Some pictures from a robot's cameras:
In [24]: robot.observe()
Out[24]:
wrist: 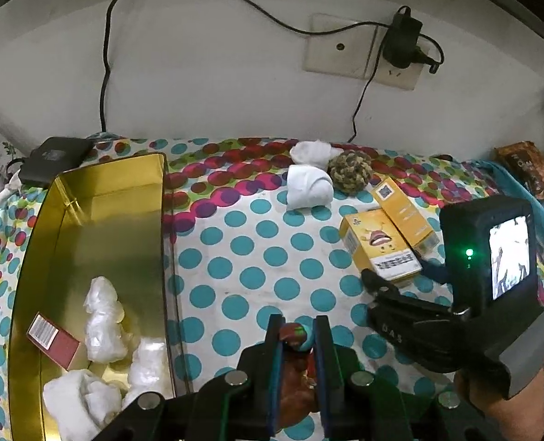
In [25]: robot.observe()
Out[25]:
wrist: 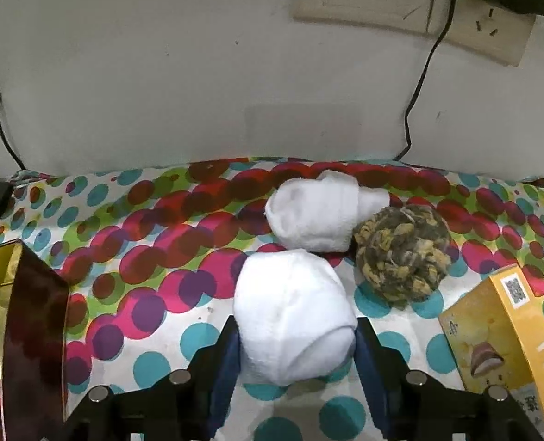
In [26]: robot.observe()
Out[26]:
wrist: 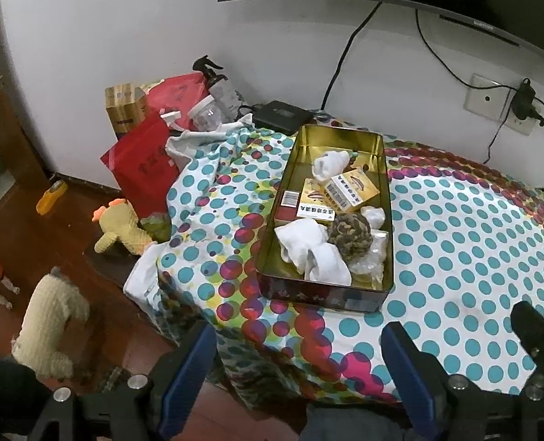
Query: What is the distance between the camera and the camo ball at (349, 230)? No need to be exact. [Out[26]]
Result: The camera is 0.30 metres from the camo ball at (349, 230).
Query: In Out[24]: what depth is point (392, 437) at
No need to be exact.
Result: It's roughly 0.05 metres from the lens.
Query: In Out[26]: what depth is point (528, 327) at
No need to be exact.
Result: Approximately 0.09 metres.
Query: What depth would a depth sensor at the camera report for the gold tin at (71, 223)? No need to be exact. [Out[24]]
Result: About 0.29 metres from the camera.
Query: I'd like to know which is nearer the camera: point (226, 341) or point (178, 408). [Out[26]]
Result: Point (178, 408), it seems.
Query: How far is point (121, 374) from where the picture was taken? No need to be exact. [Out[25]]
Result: About 0.13 metres from the camera.
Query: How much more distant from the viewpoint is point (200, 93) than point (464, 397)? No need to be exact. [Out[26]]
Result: The gap is 0.57 metres.
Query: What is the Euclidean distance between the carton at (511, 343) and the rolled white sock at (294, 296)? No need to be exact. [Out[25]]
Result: They're about 0.10 metres apart.
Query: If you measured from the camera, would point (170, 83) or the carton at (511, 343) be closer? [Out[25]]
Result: I'd say the carton at (511, 343).
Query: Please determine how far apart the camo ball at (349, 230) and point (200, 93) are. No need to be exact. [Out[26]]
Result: It comes to 0.53 metres.
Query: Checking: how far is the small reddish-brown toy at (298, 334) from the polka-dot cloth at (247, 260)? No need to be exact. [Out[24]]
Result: Somewhere around 0.17 metres.
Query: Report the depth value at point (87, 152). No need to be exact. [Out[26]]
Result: 1.25 metres.
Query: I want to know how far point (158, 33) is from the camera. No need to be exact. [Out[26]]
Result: I'd estimate 0.63 metres.
